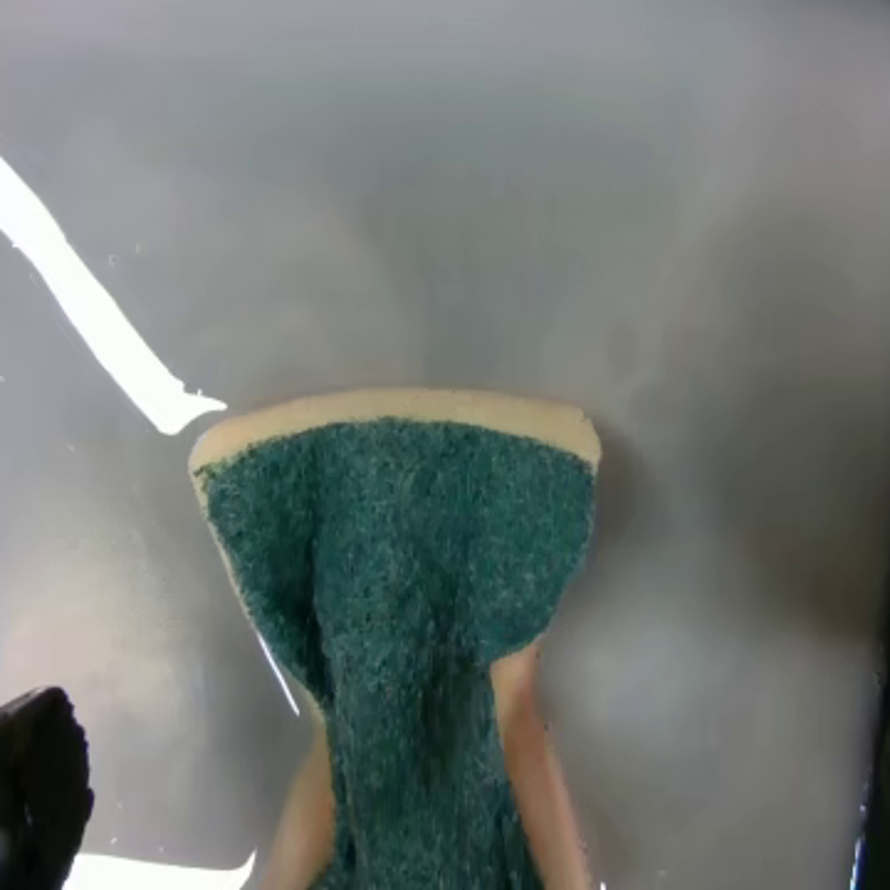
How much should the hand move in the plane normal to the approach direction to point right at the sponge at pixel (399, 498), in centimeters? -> 1.0 left, then 2.2 up
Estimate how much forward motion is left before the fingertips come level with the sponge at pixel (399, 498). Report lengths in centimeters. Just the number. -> 1.8
